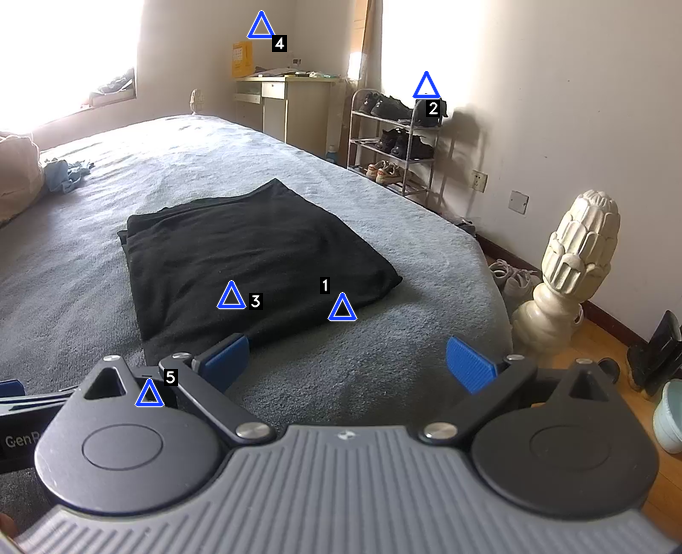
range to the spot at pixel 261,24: 190 cm
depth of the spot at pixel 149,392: 8 cm
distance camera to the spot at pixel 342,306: 19 cm
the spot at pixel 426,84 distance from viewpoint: 142 cm
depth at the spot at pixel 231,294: 17 cm
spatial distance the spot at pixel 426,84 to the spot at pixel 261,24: 159 cm
